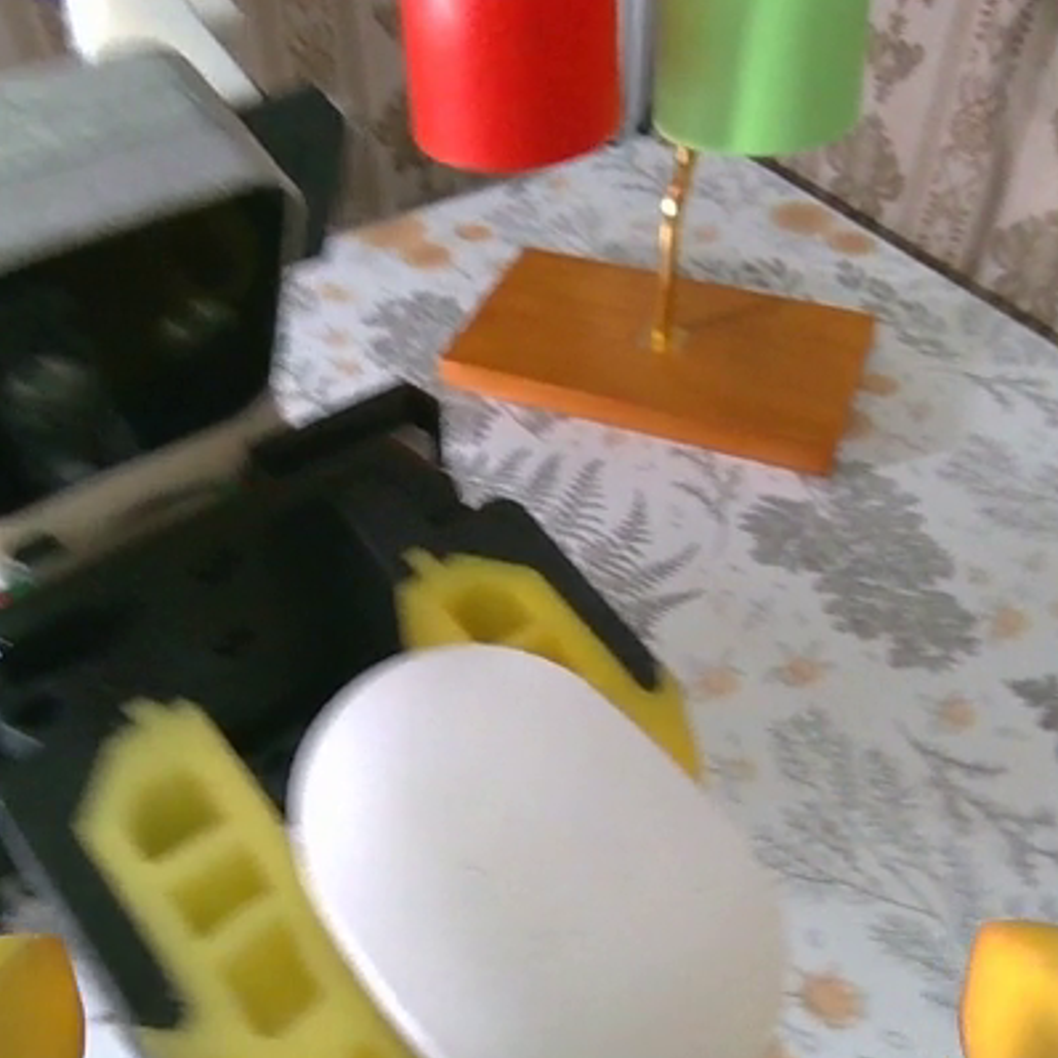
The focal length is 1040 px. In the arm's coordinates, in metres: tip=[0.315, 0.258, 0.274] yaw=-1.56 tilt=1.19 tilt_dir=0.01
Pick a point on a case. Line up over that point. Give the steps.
Case: pixel (546, 894)
Where the gripper would land: (524, 1022)
Gap right in the picture: about 0.002 m
Gap up in the picture: about 0.012 m
Picture right, in the arm's axes = (cos(yaw), sin(yaw)) = (cos(-1.56), sin(-1.56)) = (0.011, -1.000)
Picture up, in the arm's axes = (-sin(yaw), cos(yaw)) = (1.000, 0.011)
Move = gap right * picture right + gap up * picture up = 0.002 * (0.011, -1.000) + 0.012 * (1.000, 0.011) = (0.012, -0.002) m
New position = tip + move = (0.315, 0.258) + (0.012, -0.002) = (0.327, 0.256) m
Length of the move = sqrt(0.012^2 + (-0.002)^2) = 0.012 m
Already lined up (within 0.02 m)? 0.012 < 0.02, so yes
